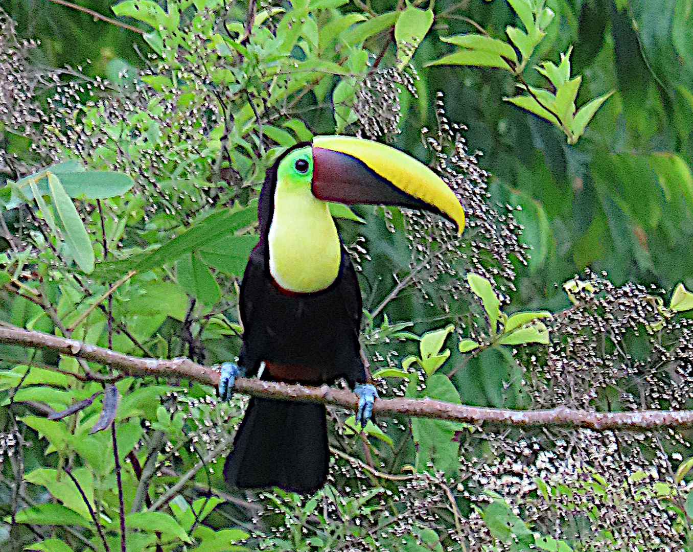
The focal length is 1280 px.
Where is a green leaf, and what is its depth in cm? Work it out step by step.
Location: (200, 235)
Edges: (136, 268), (256, 207)
Span in the image = √((256 - 136)² + (268 - 207)²) = 135 px
Real span ≈ 11.7 cm
Distance = focal length × real span / span in the image = 1280 × 11.7 / 135 = 110.9 cm
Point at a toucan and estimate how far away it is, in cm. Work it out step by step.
Location: (310, 299)
Edges: (258, 488), (357, 139)
Span in the image = √((357 - 258)² + (488 - 139)²) = 363 px
Real span ≈ 39.4 cm
Distance = focal length × real span / span in the image = 1280 × 39.4 / 363 = 138.9 cm
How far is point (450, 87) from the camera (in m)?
1.803
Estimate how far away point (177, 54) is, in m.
1.353
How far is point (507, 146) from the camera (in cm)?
181.7
